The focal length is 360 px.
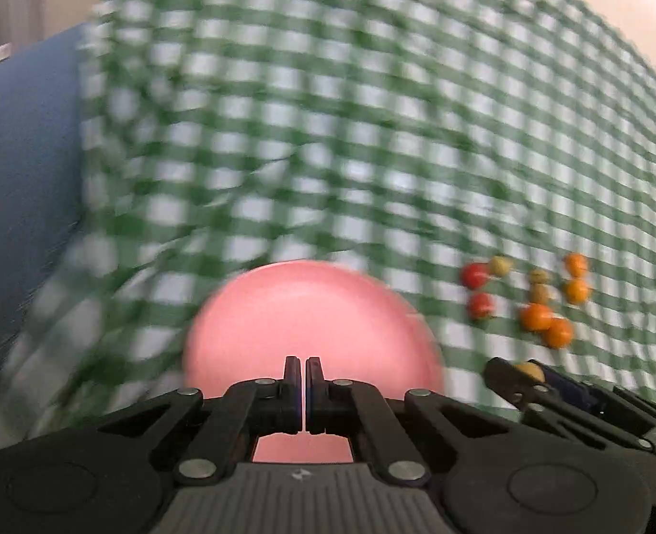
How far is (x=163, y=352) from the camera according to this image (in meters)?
0.249

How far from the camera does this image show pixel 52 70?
221 mm

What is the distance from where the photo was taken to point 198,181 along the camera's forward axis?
379 millimetres

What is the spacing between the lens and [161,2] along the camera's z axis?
0.344m

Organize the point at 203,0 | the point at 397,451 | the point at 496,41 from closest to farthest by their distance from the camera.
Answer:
the point at 397,451 < the point at 203,0 < the point at 496,41

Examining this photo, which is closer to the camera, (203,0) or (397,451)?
(397,451)

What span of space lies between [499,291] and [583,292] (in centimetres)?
17.1

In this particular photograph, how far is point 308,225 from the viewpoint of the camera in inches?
15.50

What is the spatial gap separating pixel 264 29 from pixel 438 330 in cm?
45.6

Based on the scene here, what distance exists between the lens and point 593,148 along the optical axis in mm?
513

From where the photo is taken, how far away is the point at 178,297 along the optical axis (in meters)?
0.290

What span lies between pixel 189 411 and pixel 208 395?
165 millimetres

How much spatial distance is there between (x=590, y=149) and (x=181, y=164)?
69.0cm

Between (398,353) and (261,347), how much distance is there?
0.120 m

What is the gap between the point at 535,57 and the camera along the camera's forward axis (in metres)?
0.480

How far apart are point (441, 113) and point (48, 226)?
1.689 feet

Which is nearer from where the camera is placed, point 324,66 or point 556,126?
point 324,66

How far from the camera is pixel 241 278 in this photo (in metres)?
0.290

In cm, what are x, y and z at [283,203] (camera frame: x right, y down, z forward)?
(-5.0, -7.3, 40.1)

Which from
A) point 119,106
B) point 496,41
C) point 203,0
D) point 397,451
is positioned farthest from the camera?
point 496,41

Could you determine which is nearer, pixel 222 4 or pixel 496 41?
pixel 222 4

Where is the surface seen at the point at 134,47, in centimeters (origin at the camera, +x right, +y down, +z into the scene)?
(-21.9, -26.0, 31.3)

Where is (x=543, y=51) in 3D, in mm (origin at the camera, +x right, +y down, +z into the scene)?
(402, -395, 476)
